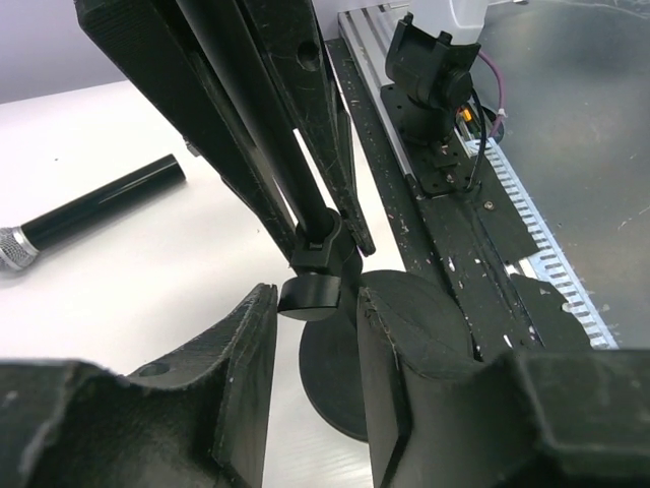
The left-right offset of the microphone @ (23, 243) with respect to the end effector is 32.5 centimetres to the left.
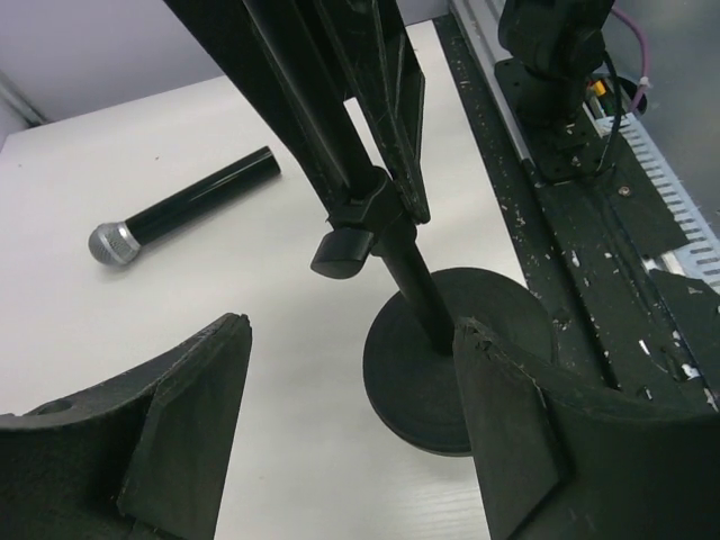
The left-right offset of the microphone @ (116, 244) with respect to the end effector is 26.3 centimetres to the left.
